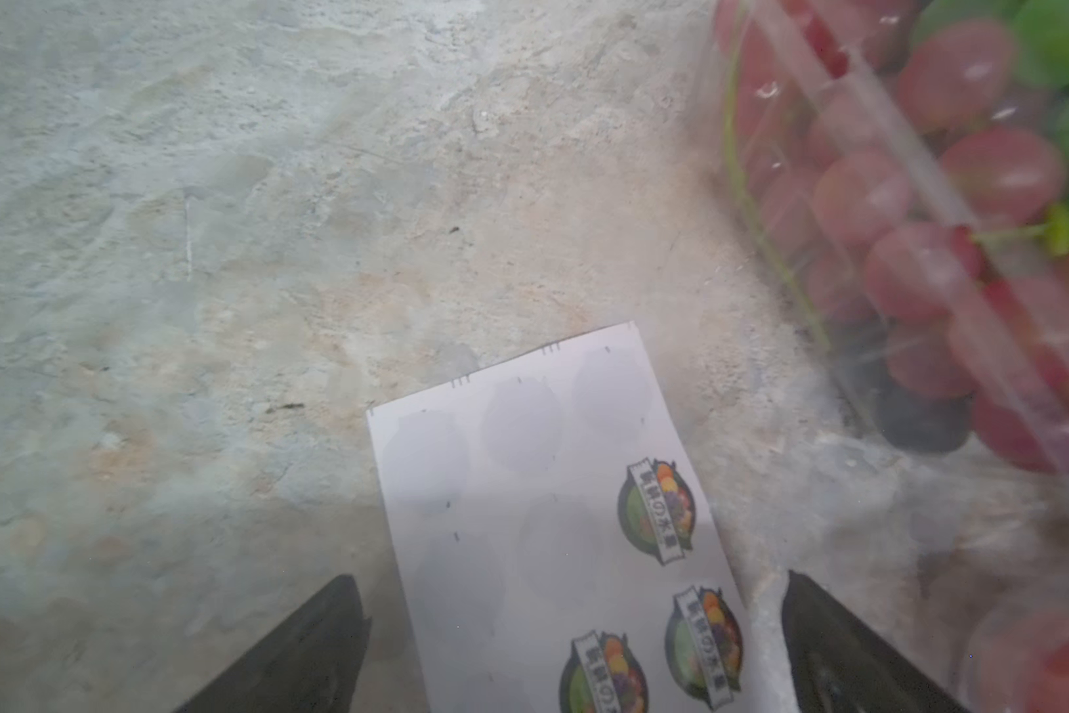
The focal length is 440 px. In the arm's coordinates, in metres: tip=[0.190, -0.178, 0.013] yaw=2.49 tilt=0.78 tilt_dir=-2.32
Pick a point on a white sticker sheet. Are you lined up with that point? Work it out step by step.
White sticker sheet: pixel (556, 518)
Going straight down, the gripper lands at: (572, 581)
Offset right in the image ≈ -0.004 m
Offset up in the image ≈ 0.012 m
Image right, in the arm's axes = (cos(yaw), sin(yaw)) = (cos(2.49), sin(2.49)) = (-0.795, 0.606)
Image up, in the arm's axes = (-sin(yaw), cos(yaw)) = (-0.606, -0.795)
Move = offset right × image right + offset up × image up = -0.004 × (-0.795, 0.606) + 0.012 × (-0.606, -0.795) = (-0.004, -0.012) m
Goal = tip + move = (0.190, -0.178) + (-0.004, -0.012) = (0.186, -0.190) m
Length of the move = √((-0.004)² + (-0.012)²) = 0.013 m
Lined up (within 0.02 m)? 0.013 < 0.02, so yes
